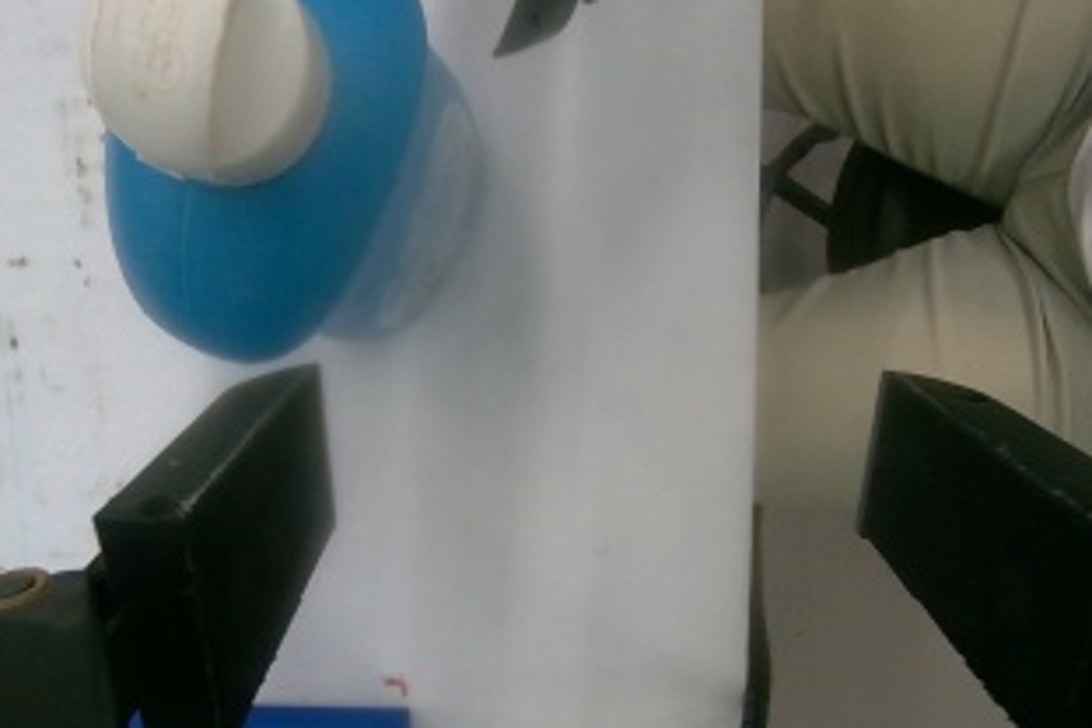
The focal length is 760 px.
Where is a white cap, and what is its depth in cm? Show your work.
Pixel: (204, 50)
Endpoints: (85, 77), (327, 77)
Apparent size = 327 - 85 = 242 px
Real size ~ 3.4 cm
Distance from the camera = focal length * real size / apparent size = 760 * 3.4 / 242 = 10.7 cm
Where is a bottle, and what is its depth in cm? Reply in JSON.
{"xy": [292, 152], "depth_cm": 12.0}
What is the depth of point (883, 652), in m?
1.003
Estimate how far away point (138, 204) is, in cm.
12.9
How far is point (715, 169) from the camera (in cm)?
28.7
